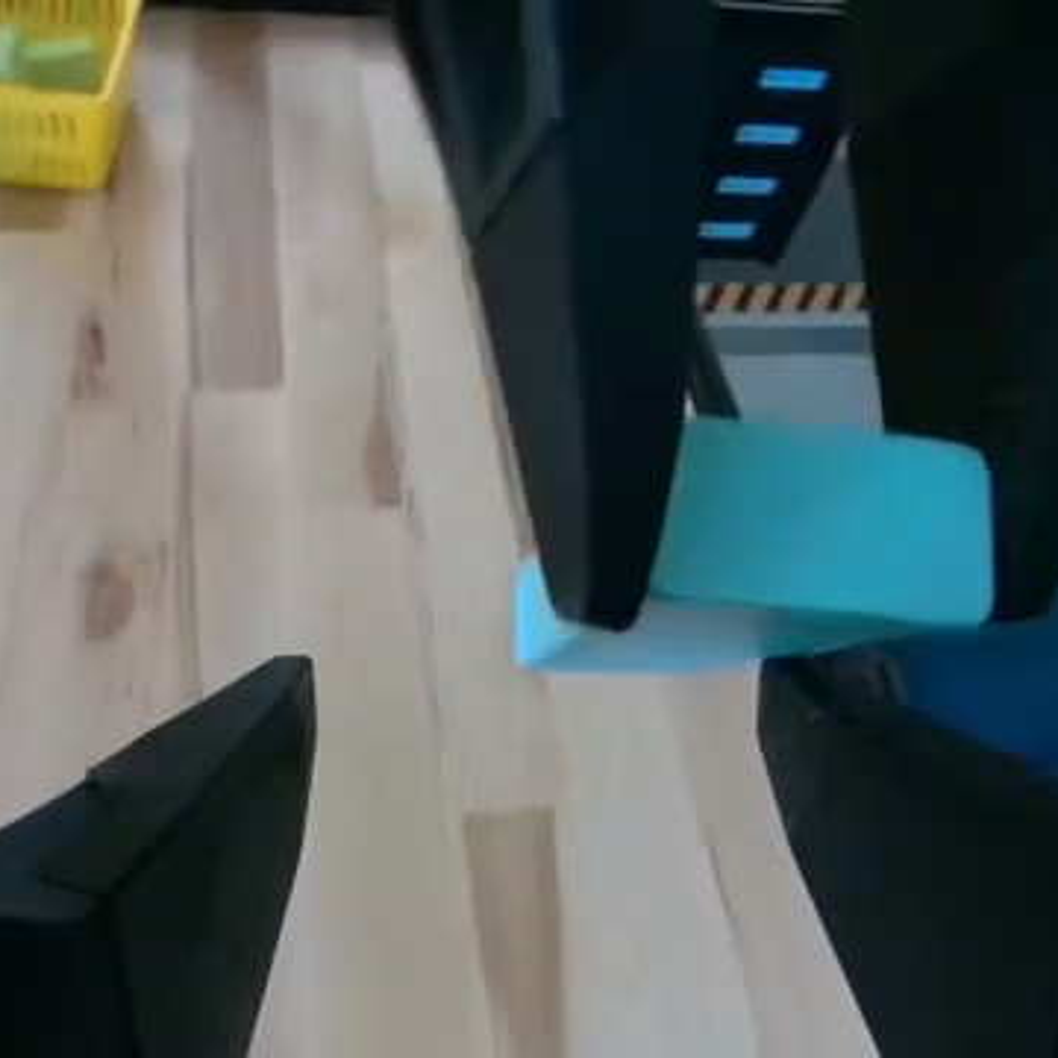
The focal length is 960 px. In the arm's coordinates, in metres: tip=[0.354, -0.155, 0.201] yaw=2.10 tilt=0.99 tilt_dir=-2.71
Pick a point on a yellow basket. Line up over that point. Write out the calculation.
Yellow basket: pixel (13, 133)
Spot straight below the gripper: (556, 704)
Offset right in the picture ≈ -0.197 m
Offset up in the picture ≈ 0.358 m
Picture right, in the arm's axes = (cos(yaw), sin(yaw)) = (cos(2.10), sin(2.10)) = (-0.505, 0.863)
Picture up, in the arm's axes = (-sin(yaw), cos(yaw)) = (-0.863, -0.505)
Move = offset right × picture right + offset up × picture up = -0.197 × (-0.505, 0.863) + 0.358 × (-0.863, -0.505) = (-0.209, -0.351) m
New position = tip + move = (0.354, -0.155) + (-0.209, -0.351) = (0.145, -0.506) m
Distance to move = √((-0.209)² + (-0.351)²) = 0.409 m
Lined up to begin with (within 0.02 m)? 0.409 ≥ 0.02, so no
